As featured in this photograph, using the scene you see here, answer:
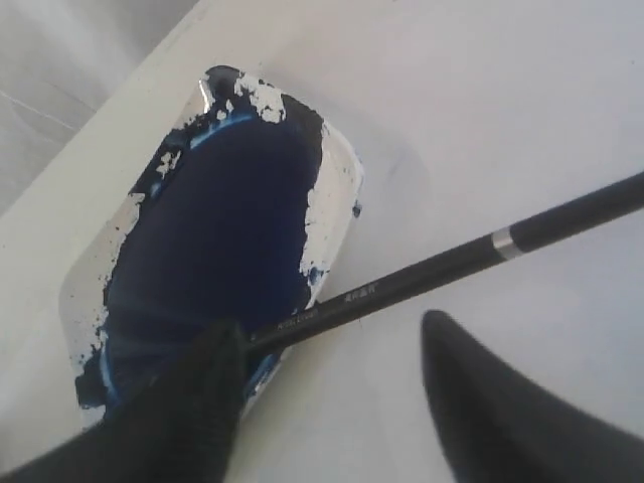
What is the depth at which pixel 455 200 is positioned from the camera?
0.722ft

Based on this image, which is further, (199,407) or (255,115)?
(255,115)

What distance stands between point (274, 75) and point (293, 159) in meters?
0.100

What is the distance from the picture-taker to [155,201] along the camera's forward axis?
0.399 meters

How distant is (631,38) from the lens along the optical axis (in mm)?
197

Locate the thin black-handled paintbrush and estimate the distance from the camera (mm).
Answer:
[403,283], 172 mm

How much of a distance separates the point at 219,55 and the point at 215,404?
40.1 centimetres

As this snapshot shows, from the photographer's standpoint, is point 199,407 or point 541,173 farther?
point 541,173

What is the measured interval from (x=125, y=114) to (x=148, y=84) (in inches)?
1.71

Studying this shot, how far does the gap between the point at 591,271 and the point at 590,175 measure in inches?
1.47

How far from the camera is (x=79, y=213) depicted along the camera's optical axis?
0.520m

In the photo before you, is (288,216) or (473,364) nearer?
(473,364)

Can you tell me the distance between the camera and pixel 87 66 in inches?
25.93

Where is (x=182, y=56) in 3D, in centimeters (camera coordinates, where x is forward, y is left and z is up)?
(50.6, 14.0, 16.6)

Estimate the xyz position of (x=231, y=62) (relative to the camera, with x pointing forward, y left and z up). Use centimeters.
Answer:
(42.5, 7.6, 13.4)

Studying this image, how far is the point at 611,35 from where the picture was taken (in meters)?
0.204

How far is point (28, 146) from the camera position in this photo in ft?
2.460

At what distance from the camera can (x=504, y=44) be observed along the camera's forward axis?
23.8 cm
